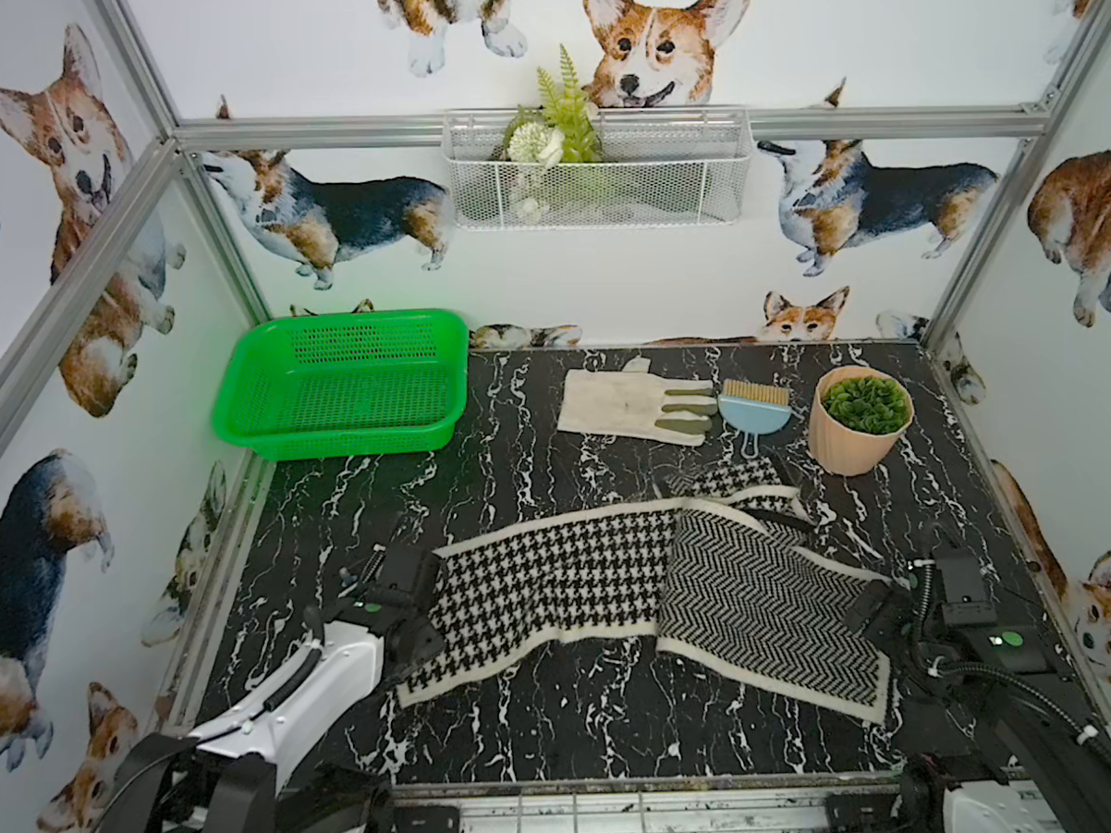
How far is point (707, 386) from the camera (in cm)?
117.5
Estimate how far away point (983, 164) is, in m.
1.028
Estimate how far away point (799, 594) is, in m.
0.922
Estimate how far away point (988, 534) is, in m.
1.002
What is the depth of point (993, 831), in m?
0.594
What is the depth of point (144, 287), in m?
0.890
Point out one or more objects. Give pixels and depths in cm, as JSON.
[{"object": "green plastic basket", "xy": [290, 385], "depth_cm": 118.5}, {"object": "artificial fern and white flowers", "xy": [557, 135], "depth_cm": 83.2}]
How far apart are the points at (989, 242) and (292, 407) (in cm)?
116.1
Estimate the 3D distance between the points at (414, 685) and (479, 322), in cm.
62.7
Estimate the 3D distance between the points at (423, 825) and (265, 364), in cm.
73.8
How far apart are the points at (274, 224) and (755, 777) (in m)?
1.023
